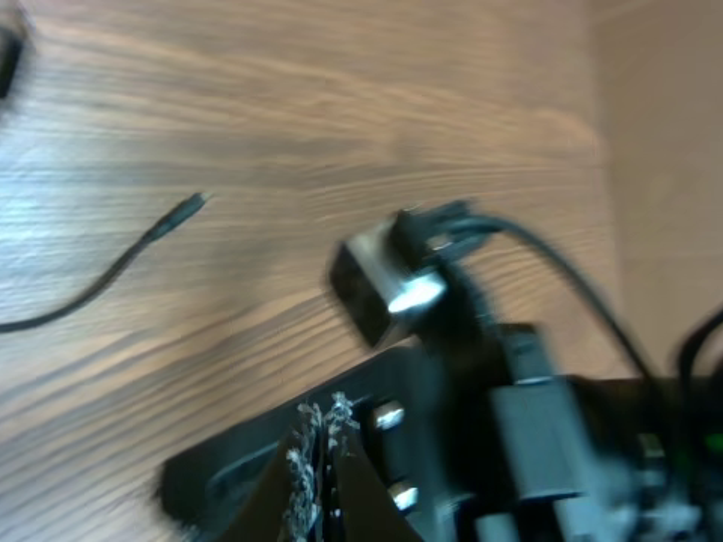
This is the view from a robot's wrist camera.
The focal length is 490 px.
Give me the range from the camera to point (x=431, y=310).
Point (x=431, y=310) sits about 18.3 centimeters away.
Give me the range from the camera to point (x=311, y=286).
Point (x=311, y=286) sits about 34.8 centimeters away.
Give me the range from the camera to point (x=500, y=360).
Point (x=500, y=360) sits about 14.1 centimeters away.
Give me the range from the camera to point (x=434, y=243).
Point (x=434, y=243) sits about 18.6 centimeters away.
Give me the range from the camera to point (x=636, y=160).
Point (x=636, y=160) sits about 79.1 centimeters away.
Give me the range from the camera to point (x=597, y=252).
Point (x=597, y=252) sits about 75.7 centimeters away.
